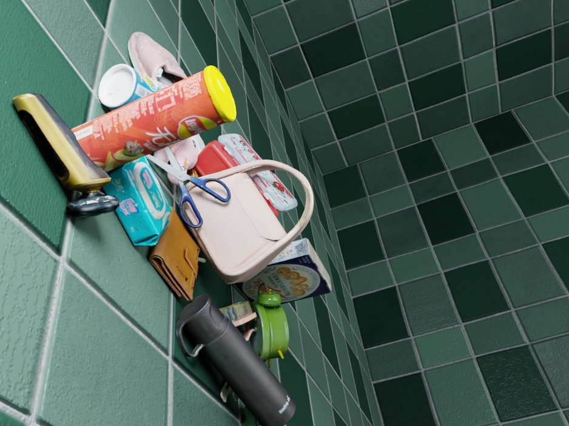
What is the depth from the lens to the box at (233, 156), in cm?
110.2
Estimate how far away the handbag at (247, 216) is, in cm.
100.3
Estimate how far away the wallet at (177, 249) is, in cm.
90.0
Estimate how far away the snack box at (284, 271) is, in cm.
118.8
